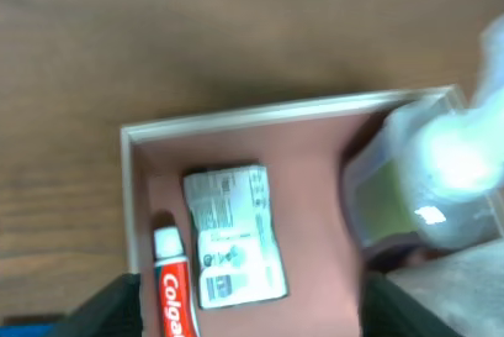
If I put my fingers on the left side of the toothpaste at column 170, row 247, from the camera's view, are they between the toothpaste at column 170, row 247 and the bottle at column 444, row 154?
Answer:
no
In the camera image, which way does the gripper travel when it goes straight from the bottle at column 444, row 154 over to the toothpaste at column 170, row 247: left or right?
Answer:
left
